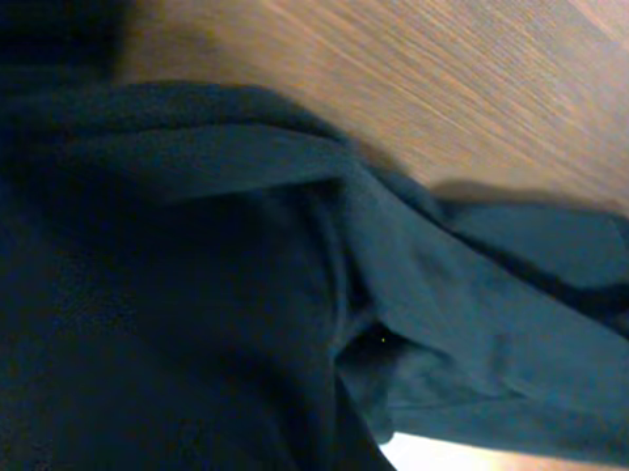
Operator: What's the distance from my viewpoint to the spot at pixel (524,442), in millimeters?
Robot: 298 millimeters
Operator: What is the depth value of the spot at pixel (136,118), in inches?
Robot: 7.2 inches
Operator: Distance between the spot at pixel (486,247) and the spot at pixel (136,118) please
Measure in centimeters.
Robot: 21.0 centimeters
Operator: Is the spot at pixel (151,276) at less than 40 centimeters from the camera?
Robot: yes
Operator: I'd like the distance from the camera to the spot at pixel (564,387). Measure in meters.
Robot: 0.307 meters
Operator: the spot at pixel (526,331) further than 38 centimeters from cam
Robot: no
